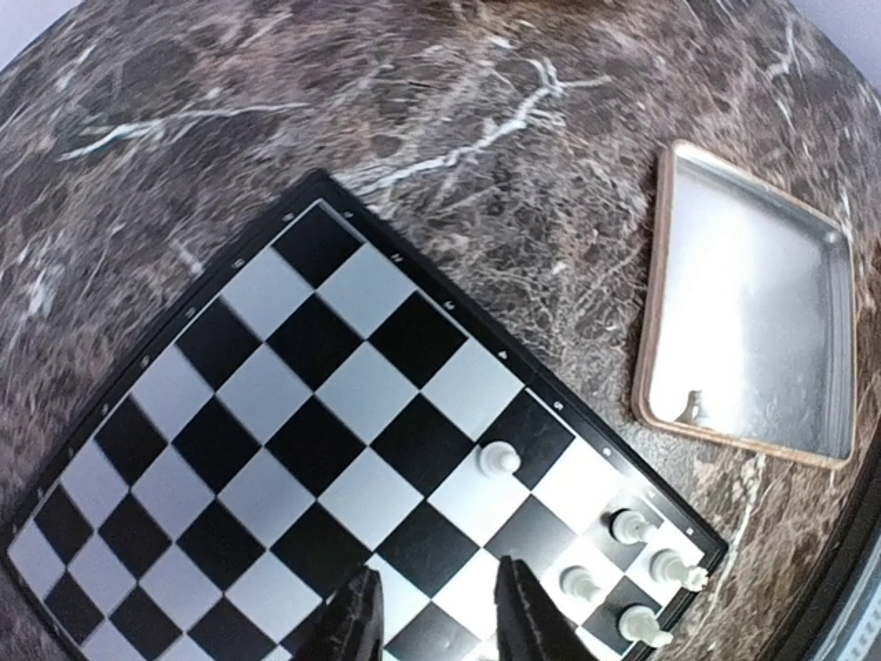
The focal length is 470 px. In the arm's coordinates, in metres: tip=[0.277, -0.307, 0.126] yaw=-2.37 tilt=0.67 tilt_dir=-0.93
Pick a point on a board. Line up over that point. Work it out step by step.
Board: at (289, 434)
Spot straight below the gripper: (415, 519)
Error right in the image ≈ -0.052 m
Error up in the image ≈ 0.035 m
Image right, in the arm's axes = (cos(yaw), sin(yaw)) = (cos(-2.37), sin(-2.37)) = (-0.717, -0.697)
Image up, in the arm's axes = (-sin(yaw), cos(yaw)) = (0.697, -0.717)
Move = error right × image right + error up × image up = -0.052 × (-0.717, -0.697) + 0.035 × (0.697, -0.717) = (0.062, 0.011) m
New position = tip + move = (0.277, -0.307) + (0.062, 0.011) = (0.339, -0.296) m
Length of the move = √(0.062² + 0.011²) = 0.063 m
Lined up already (within 0.02 m)? 0.063 ≥ 0.02, so no
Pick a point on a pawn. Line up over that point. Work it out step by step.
Pawn: at (668, 565)
Spot straight below the gripper: (415, 519)
Error right in the image ≈ 0.116 m
Error up in the image ≈ -0.032 m
Image right, in the arm's axes = (cos(yaw), sin(yaw)) = (cos(-2.37), sin(-2.37)) = (-0.717, -0.697)
Image up, in the arm's axes = (-sin(yaw), cos(yaw)) = (0.697, -0.717)
Move = error right × image right + error up × image up = 0.116 × (-0.717, -0.697) + (-0.032) × (0.697, -0.717) = (-0.105, -0.058) m
New position = tip + move = (0.277, -0.307) + (-0.105, -0.058) = (0.172, -0.365) m
Length of the move = √((-0.105)² + (-0.058)²) = 0.120 m
Lined up already (within 0.02 m)? 0.120 ≥ 0.02, so no
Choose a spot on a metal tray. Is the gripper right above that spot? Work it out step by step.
Metal tray: at (748, 351)
Spot straight below the gripper: (415, 519)
Error right in the image ≈ 0.192 m
Error up in the image ≈ 0.073 m
Image right, in the arm's axes = (cos(yaw), sin(yaw)) = (cos(-2.37), sin(-2.37)) = (-0.717, -0.697)
Image up, in the arm's axes = (-sin(yaw), cos(yaw)) = (0.697, -0.717)
Move = error right × image right + error up × image up = 0.192 × (-0.717, -0.697) + 0.073 × (0.697, -0.717) = (-0.087, -0.186) m
New position = tip + move = (0.277, -0.307) + (-0.087, -0.186) = (0.190, -0.493) m
Length of the move = √((-0.087)² + (-0.186)²) = 0.205 m
Lined up (within 0.02 m)? 0.205 ≥ 0.02, so no
